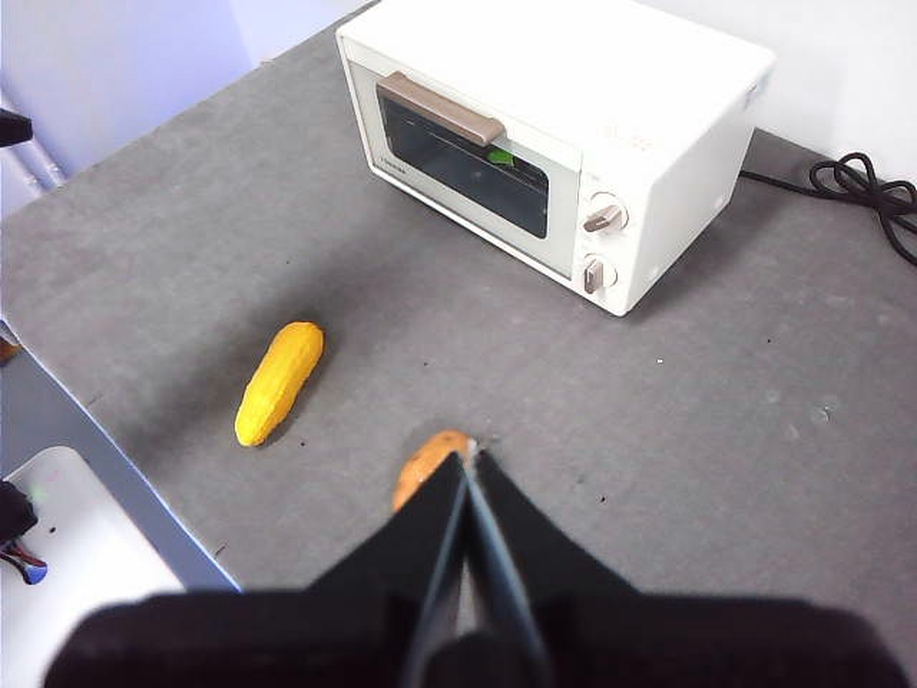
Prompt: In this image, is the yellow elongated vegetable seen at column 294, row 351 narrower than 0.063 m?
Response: Yes.

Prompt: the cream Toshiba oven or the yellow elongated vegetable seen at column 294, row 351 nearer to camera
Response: The cream Toshiba oven.

